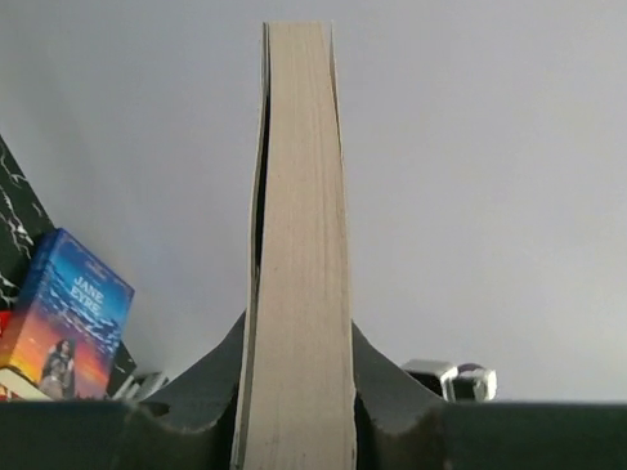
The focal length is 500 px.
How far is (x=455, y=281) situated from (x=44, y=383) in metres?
0.499

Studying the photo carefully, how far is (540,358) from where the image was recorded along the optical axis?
674 mm

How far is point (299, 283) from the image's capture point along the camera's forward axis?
3.43 inches

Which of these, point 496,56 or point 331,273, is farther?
point 496,56

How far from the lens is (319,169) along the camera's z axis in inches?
4.01

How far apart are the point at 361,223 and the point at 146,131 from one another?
0.956 feet

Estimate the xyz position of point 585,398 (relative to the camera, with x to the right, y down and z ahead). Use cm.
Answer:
(37.8, 22.7, 68.8)

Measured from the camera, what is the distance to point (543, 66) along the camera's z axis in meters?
0.531

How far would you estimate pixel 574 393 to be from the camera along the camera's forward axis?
0.689m

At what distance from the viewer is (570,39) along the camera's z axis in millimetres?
516

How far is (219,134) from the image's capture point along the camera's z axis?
614mm

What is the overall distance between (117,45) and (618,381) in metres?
0.771

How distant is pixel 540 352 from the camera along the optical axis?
67.0 centimetres

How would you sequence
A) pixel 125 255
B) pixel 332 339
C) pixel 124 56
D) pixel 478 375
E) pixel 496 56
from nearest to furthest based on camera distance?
pixel 332 339 → pixel 478 375 → pixel 496 56 → pixel 124 56 → pixel 125 255

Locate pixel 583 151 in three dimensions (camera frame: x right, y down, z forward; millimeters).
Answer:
(300, -93, 558)

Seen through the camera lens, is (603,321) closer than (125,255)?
Yes

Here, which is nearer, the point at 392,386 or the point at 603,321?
the point at 392,386

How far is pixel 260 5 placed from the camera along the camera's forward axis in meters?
0.550

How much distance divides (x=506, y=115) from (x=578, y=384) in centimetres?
39.0

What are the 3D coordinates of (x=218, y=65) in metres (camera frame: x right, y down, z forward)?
(-0.110, -0.195, 0.581)

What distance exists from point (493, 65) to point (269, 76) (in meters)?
0.489

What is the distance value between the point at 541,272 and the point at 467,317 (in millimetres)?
109

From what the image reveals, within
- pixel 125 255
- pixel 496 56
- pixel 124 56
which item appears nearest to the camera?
pixel 496 56
